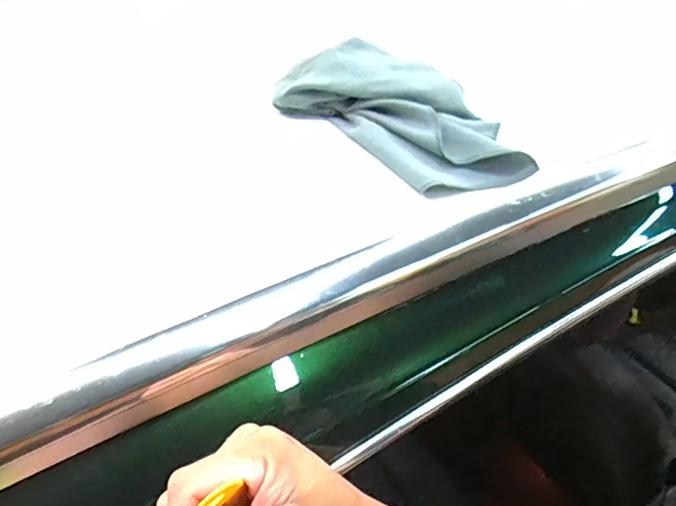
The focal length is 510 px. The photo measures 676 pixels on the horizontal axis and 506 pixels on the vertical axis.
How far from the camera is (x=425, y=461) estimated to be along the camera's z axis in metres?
1.317

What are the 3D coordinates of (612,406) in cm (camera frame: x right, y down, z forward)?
(54.1, 30.4, 101.6)

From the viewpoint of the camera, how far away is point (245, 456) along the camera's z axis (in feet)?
0.739

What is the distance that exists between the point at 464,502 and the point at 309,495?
125.5cm

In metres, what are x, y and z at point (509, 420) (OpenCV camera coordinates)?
(0.393, 0.384, 1.177)

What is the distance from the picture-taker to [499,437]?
122.2cm

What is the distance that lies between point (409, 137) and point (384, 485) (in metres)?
1.108

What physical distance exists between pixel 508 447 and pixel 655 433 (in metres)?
0.331

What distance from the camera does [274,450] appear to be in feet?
0.756

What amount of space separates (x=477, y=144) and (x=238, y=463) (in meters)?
0.334

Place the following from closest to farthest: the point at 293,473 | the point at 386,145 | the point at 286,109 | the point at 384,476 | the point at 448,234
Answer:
the point at 293,473 → the point at 448,234 → the point at 386,145 → the point at 286,109 → the point at 384,476

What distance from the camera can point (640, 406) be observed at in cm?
97.4

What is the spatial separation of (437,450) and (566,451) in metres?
0.301

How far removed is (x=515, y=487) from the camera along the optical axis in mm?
1272

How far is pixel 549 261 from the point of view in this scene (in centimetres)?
39.4

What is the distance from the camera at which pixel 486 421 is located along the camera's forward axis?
120.8 cm

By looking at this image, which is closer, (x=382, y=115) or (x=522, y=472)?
(x=382, y=115)

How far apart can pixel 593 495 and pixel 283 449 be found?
1.258 meters

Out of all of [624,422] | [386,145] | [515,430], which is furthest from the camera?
[515,430]

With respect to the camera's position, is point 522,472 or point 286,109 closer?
point 286,109

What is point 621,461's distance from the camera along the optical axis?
3.664 ft

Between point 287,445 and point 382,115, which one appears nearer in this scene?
point 287,445

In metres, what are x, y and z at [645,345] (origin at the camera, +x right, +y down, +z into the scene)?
(0.976, 0.295, 1.633)
